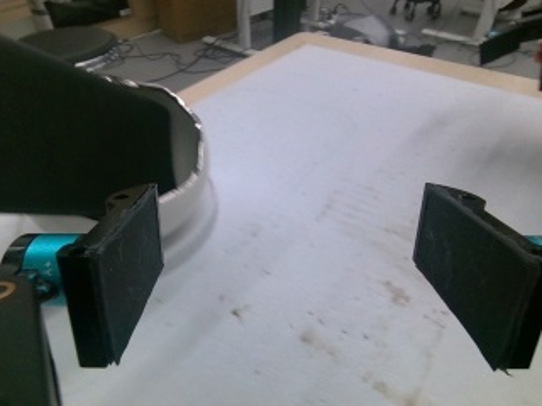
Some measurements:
Q1. Looking at this photo, what's the depth of the spot at pixel (349, 100)? Measure in metres.
A1. 0.497

Q2. Please estimate how far the spot at pixel (163, 24) lies from the spot at pixel (11, 104). Measure in metres.
A2. 2.866

Q3. How far away from the viewer does the spot at pixel (419, 340) sit? Measure in metres.
A3. 0.244

Q4. Estimate the distance from the camera to the spot at pixel (11, 104). Measure in metres.
A4. 0.170

Q5. The spot at pixel (463, 88) — depth? Measure in metres.
A5. 0.527

Q6. Determine the distance from the spot at pixel (483, 75) to the spot at pixel (349, 100). Measure in metres.
A6. 0.244

Q7. Range to the spot at pixel (163, 24)? Measure in metres.
A7. 2.655

